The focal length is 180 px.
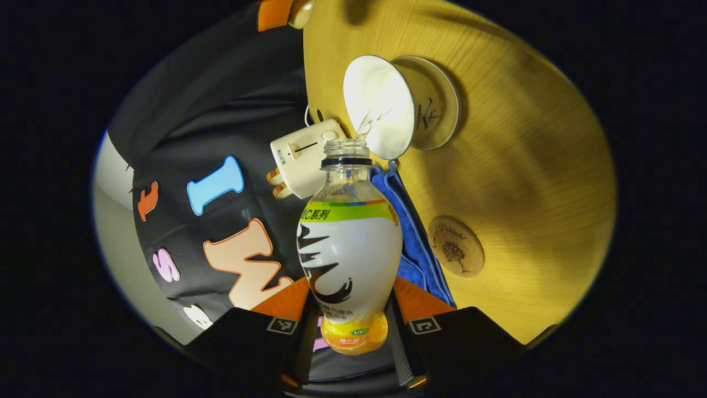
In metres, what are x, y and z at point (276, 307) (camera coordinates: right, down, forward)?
(-0.048, 0.072, 0.082)

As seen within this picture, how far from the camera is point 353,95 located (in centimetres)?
13.4

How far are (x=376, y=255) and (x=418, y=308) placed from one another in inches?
1.87

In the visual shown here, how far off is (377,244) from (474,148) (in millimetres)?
116

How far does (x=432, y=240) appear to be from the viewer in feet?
0.783

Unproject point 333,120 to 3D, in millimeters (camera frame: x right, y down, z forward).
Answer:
(-51, -215, 370)

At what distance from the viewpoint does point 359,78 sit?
0.114m

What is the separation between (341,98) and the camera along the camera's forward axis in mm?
297

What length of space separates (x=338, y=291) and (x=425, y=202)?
0.178 metres

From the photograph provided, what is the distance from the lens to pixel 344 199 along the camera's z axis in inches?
3.77

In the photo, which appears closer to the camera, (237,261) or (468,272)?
(468,272)

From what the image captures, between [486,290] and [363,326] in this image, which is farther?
[486,290]

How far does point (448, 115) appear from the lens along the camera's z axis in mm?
112

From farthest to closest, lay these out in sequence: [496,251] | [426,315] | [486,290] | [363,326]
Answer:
[486,290]
[496,251]
[363,326]
[426,315]

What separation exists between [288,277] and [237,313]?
1.918 ft

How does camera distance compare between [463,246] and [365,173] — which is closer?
[365,173]

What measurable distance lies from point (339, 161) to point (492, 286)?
0.226 m

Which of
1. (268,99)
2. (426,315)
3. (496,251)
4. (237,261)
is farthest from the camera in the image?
(268,99)

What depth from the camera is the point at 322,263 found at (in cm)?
8.6

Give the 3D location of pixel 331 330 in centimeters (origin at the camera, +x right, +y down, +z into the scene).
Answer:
(-1.9, 11.4, 10.4)

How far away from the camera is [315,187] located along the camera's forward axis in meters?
0.451

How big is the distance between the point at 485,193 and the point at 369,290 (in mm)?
129

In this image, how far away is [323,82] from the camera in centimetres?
32.9
